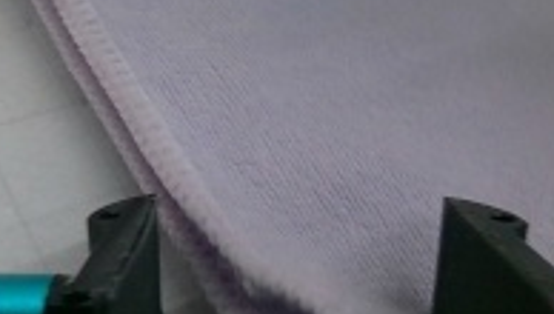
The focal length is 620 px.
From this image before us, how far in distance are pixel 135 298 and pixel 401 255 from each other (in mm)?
50

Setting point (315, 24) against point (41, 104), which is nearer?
point (41, 104)

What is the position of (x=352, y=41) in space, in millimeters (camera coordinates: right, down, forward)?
(18, -28, 157)

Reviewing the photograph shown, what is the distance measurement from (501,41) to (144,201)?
0.125m

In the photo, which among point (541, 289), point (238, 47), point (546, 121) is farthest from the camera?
point (546, 121)

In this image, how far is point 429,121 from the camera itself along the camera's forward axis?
0.473ft

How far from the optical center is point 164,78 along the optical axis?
0.406ft

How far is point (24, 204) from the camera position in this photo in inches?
4.37

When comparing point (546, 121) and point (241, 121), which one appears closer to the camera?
point (241, 121)

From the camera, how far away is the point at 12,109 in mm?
123

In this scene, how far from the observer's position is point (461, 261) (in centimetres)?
9.0

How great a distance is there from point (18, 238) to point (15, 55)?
0.045m

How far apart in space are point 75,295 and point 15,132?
6.3 cm

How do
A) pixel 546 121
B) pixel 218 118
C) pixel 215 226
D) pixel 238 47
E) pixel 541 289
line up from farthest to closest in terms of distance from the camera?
pixel 546 121, pixel 238 47, pixel 218 118, pixel 215 226, pixel 541 289

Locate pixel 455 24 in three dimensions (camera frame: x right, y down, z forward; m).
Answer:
(0.048, -0.036, 0.177)

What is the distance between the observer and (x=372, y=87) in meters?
0.146

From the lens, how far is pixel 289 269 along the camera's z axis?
94 mm

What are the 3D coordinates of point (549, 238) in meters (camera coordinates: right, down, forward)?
(0.054, 0.016, 0.125)

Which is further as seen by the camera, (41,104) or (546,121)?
(546,121)

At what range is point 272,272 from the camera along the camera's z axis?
0.300 ft

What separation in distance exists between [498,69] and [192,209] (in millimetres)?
108

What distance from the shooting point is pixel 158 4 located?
14.2 cm
